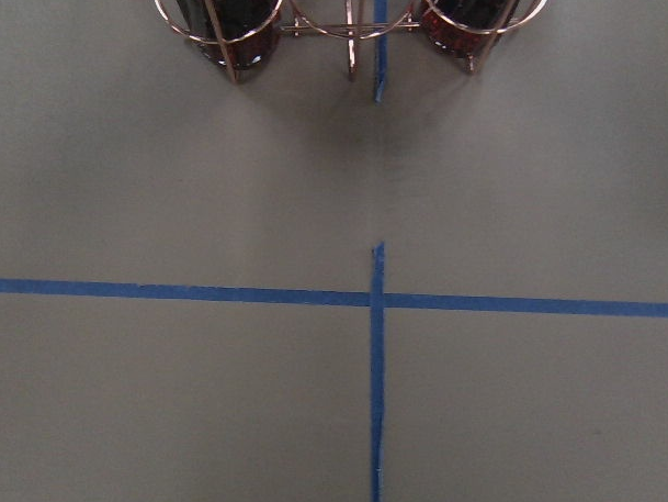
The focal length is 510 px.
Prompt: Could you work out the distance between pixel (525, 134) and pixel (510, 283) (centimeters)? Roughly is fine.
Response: 11cm

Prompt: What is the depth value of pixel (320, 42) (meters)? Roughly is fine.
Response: Close to 0.39m.

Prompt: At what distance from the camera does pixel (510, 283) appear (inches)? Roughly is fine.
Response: It's about 14in away.

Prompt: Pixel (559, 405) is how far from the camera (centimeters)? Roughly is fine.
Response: That's 34cm.

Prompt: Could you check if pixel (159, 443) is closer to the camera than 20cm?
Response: nope

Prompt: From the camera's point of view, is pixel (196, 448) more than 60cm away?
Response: nope

